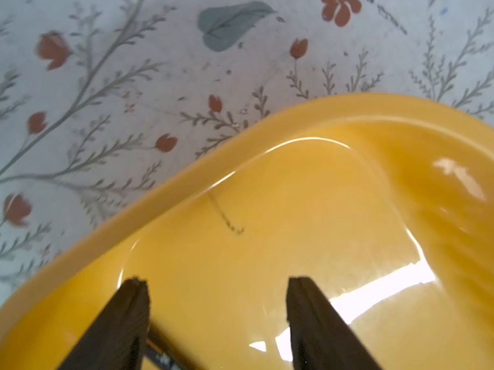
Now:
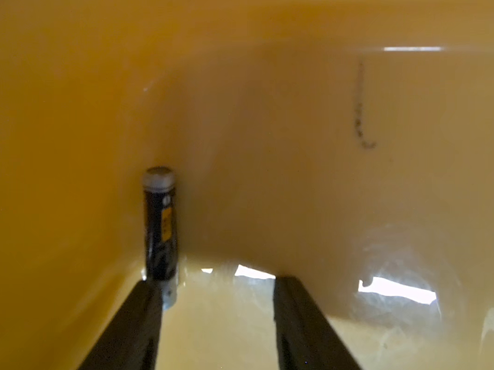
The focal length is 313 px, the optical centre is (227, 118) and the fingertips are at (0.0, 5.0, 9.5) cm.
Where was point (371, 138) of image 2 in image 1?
[240, 227]
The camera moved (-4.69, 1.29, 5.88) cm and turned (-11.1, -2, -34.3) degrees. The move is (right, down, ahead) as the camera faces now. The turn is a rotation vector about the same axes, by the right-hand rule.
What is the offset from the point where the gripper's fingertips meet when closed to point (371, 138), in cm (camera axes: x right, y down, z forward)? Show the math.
Same point in image 1: (240, 227)
Lens distortion: small
Without the rotation = (240, 227) rotated by (11.1, 2, 34.3) degrees = (206, 158)
Disparity in x = 206 - 371 = -165 px
Pixels from centre = 206 - 227 = -21 px
Depth = (focal length * move right - pixels from centre * move ahead) / disparity = (313 * (-4.69) - (-21) * 5.88) / (-165) = (-1467.97 - (-123.48)) / (-165) = -1344.49 / (-165) = 8.1 cm
Right of the camera = (x - centre x) * depth / focal length = (371 - 227) * 8.1 / 313 = 3.7 cm
Down from the camera = (y - centre y) * depth / focal length = (138 - 118) * 8.1 / 313 = 0.5 cm
From the fingertips = (right, down, depth) - fingertips = (3.7, 0.5, 8.1) - (0.0, 5.0, 9.5) = (3.7, -4.5, -1.4) cm
Is that point where the fingertips would close? no
